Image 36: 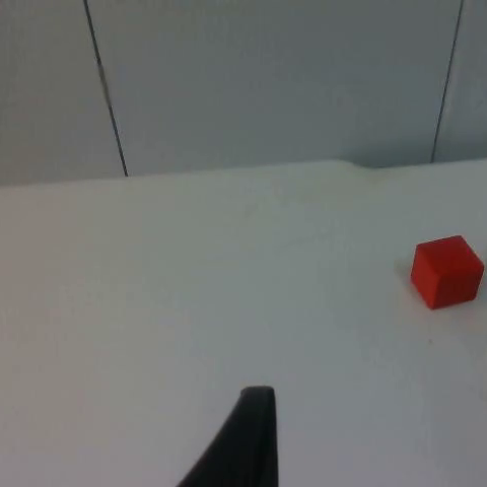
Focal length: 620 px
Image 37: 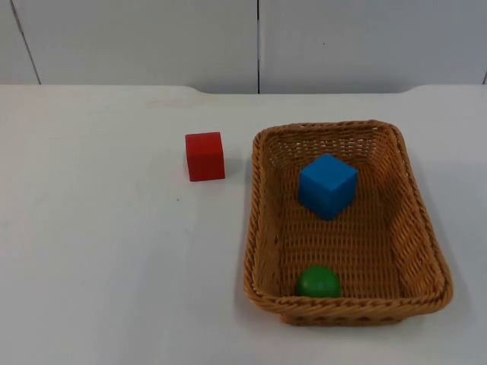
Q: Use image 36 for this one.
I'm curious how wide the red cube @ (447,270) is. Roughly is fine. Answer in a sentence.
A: It measures about 75 mm.
